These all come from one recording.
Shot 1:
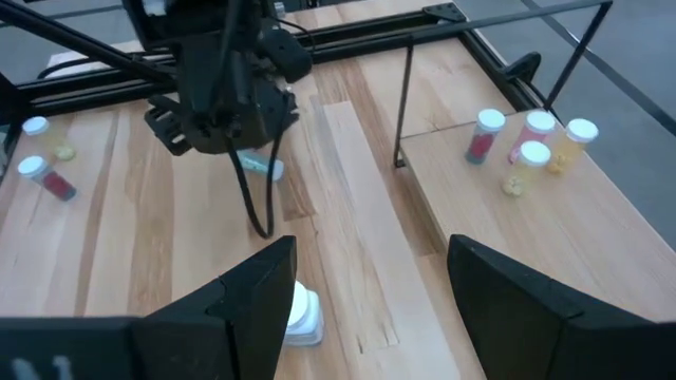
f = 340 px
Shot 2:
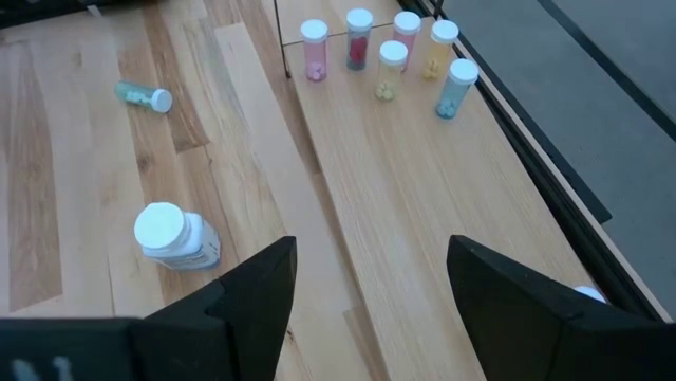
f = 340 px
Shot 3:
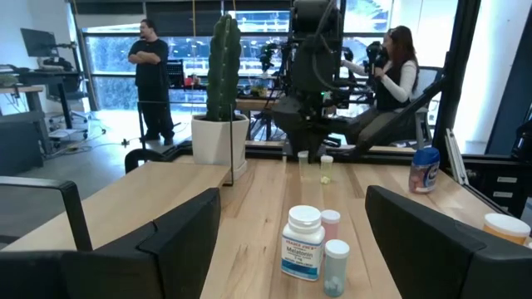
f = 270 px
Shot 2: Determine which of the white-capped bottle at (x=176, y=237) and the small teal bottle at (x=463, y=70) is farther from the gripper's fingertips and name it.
The small teal bottle
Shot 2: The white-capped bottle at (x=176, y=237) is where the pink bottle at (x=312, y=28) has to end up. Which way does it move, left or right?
Left
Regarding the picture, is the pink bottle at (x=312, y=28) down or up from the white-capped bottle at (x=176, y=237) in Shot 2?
Up
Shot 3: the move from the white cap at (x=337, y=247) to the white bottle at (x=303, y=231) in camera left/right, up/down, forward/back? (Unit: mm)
35 mm left; 14 mm up; 15 mm forward
